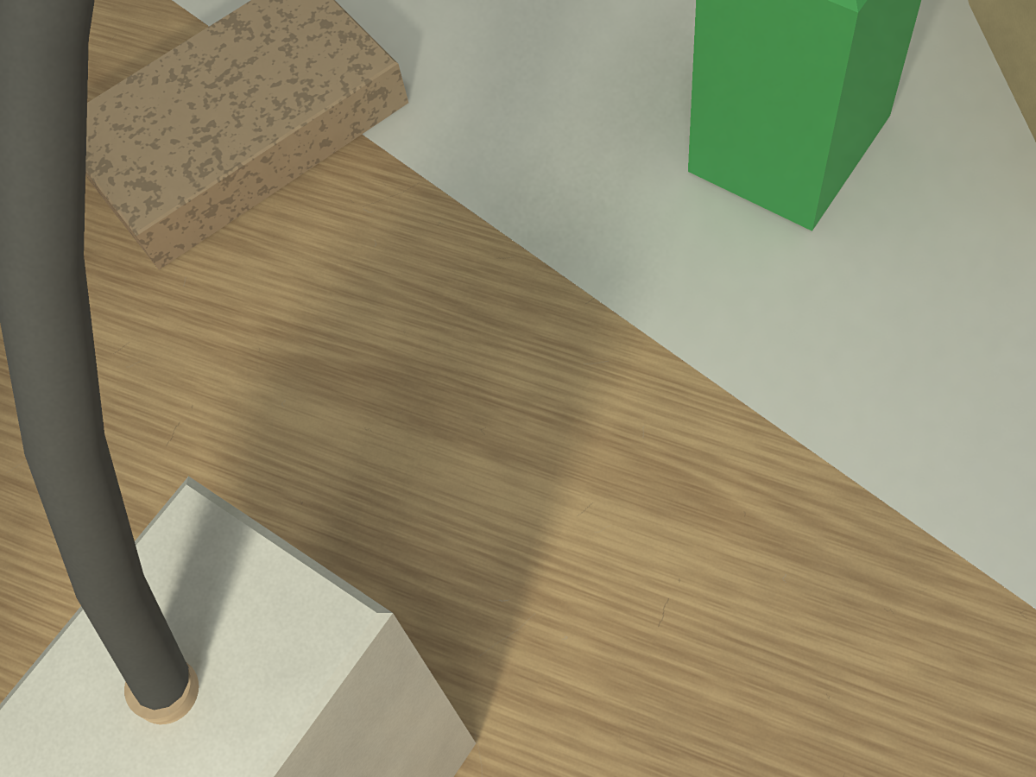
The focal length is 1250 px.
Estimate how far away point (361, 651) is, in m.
0.246
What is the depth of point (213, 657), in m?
0.247
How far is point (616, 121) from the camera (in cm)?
47.1
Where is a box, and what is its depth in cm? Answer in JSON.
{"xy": [234, 118], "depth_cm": 45.8}
